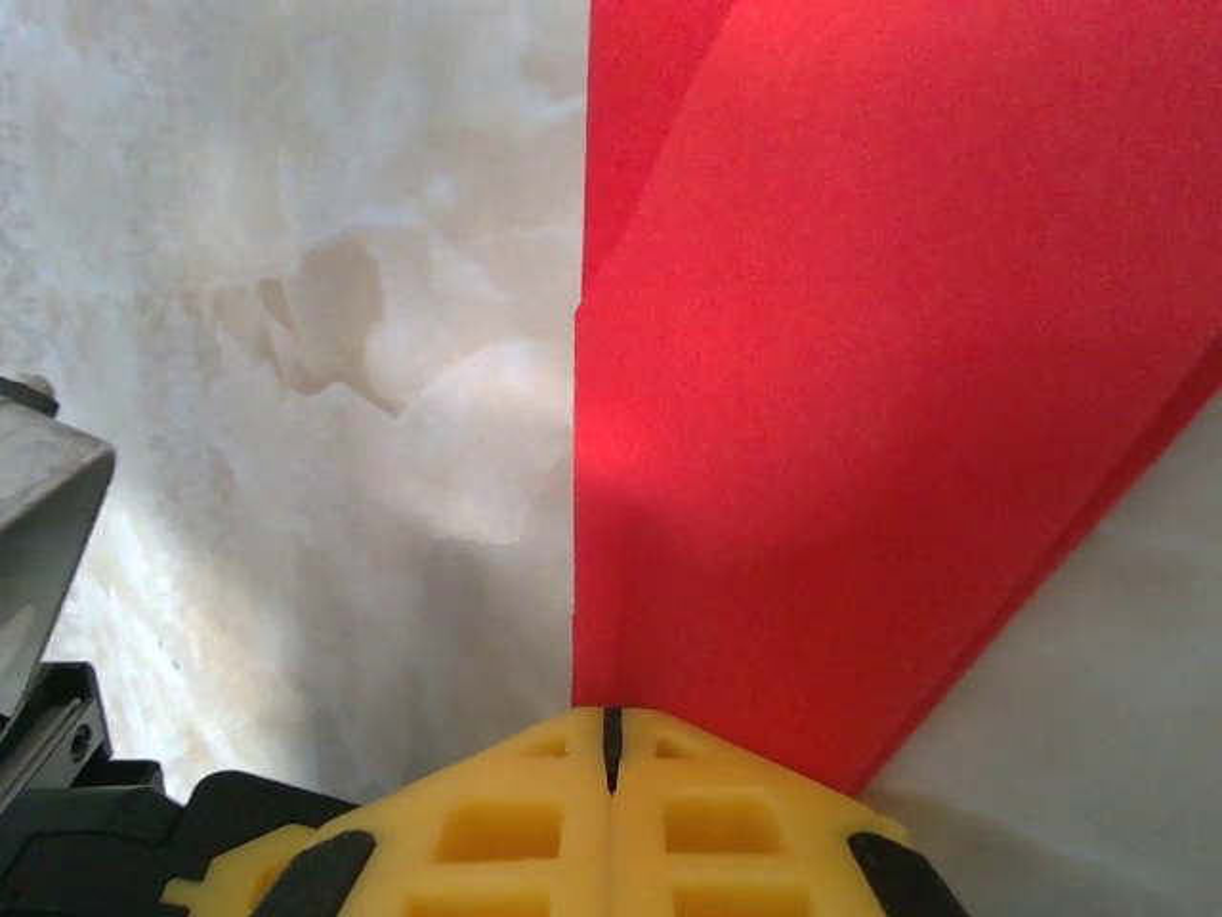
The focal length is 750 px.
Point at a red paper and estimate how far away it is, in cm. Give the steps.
Pixel: (902, 314)
Edges: (577, 392), (1209, 396)
Size in pixels = √((1209 − 577)² + (396 − 392)²) = 632 px
True size ≈ 5.9 cm
Depth = focal length × true size / size in pixels = 750 × 5.9 / 632 = 7.0 cm
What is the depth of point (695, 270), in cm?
7.7
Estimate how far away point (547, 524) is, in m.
0.102
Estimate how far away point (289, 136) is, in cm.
12.6
